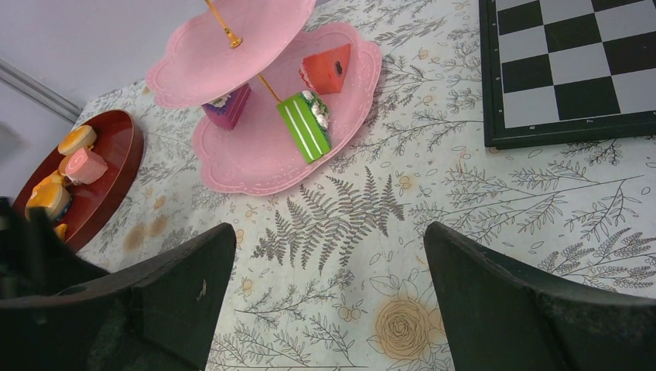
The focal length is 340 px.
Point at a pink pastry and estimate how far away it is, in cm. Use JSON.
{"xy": [87, 165], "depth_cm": 53.0}
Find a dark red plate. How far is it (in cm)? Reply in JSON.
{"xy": [103, 204], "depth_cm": 46.8}
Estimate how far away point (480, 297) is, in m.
0.09
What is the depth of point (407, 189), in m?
0.30
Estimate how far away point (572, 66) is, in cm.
26.0
